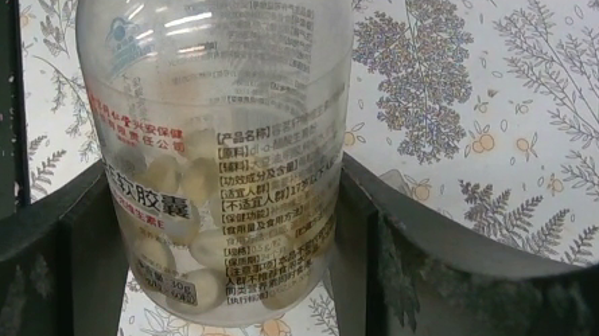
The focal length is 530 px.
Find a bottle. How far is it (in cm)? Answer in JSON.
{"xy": [216, 6], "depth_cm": 7.7}
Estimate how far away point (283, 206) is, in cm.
9.8
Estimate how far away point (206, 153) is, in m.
0.09
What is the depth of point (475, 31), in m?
0.40
